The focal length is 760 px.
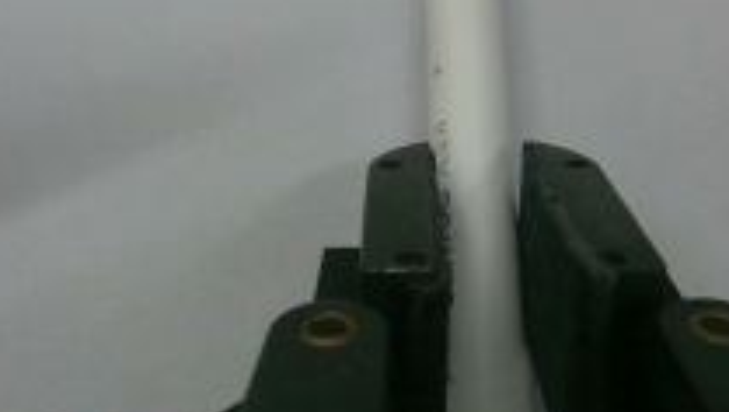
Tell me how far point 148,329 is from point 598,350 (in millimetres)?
67

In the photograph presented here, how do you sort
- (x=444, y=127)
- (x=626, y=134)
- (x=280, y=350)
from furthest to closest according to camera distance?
(x=626, y=134) → (x=444, y=127) → (x=280, y=350)

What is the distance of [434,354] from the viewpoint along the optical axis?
73 millimetres

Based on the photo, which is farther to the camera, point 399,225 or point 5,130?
point 5,130

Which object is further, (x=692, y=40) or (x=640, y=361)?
(x=692, y=40)

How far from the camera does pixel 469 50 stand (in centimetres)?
10.7

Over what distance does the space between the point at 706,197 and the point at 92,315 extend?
95 millimetres

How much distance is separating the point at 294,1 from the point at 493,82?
1.99 inches

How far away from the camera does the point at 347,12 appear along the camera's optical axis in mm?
135

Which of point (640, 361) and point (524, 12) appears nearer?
point (640, 361)

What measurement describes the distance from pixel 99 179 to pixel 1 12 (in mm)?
43

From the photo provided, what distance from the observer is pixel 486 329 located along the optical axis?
0.281 ft

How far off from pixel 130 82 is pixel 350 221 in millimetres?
47

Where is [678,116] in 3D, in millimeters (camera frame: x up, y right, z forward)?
(15, 53, 123)

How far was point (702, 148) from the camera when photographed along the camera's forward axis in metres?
0.120

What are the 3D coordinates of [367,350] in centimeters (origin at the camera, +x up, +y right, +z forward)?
(-1.3, 0.0, 6.7)

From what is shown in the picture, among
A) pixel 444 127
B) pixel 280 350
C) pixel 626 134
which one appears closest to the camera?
pixel 280 350

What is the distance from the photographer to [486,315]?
3.40 inches

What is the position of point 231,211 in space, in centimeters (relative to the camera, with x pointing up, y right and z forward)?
(-0.1, -2.0, 11.9)

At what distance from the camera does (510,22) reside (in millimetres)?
129

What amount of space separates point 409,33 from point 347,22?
1.2 cm

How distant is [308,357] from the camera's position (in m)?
0.067

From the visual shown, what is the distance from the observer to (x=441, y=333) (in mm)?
72
